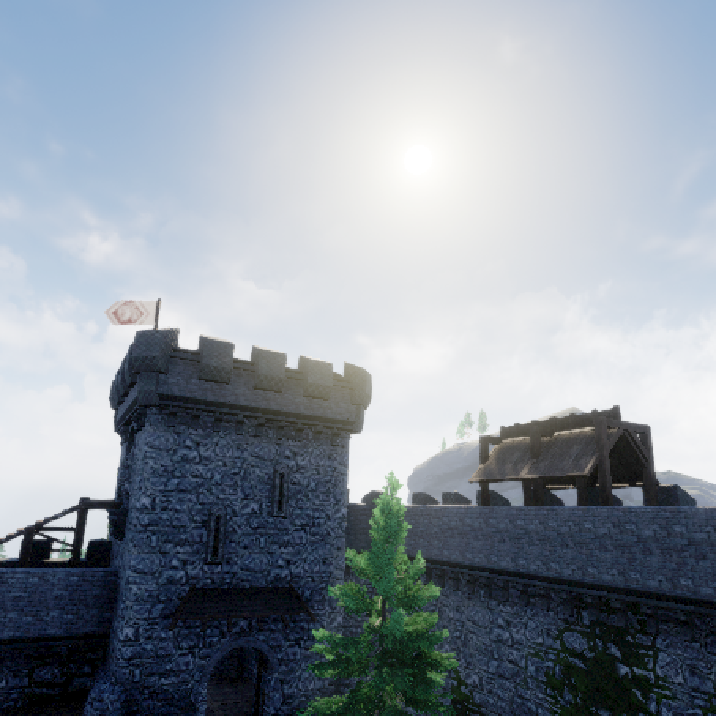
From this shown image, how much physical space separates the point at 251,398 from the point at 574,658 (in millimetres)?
16273

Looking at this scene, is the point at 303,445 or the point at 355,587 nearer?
the point at 355,587

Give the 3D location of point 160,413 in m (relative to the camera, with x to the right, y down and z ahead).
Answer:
(-8.54, 2.55, 21.11)

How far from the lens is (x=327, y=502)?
24.1 metres

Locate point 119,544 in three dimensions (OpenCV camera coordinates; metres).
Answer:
(-11.28, 8.94, 22.59)

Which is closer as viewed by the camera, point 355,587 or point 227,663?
point 355,587

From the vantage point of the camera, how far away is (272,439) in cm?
2344

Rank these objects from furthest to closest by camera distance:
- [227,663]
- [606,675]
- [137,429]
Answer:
[227,663] → [137,429] → [606,675]

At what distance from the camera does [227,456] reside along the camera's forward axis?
22.1m

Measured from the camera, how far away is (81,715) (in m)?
18.4

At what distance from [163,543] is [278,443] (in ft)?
21.7

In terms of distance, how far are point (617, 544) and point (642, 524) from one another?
1135 millimetres

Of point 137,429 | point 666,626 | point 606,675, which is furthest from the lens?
point 137,429

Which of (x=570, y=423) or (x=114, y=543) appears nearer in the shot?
(x=570, y=423)

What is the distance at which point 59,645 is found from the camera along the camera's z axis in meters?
19.6

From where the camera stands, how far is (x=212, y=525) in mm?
20871

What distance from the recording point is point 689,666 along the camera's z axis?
14.7m

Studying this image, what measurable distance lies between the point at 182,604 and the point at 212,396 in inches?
340

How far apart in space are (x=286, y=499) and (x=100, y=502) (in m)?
8.48

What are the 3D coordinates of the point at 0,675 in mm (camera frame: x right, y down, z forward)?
(-14358, 12860, 18642)

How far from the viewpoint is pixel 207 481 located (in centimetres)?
2138

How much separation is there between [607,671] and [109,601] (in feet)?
64.6

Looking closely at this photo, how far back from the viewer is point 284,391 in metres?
23.9
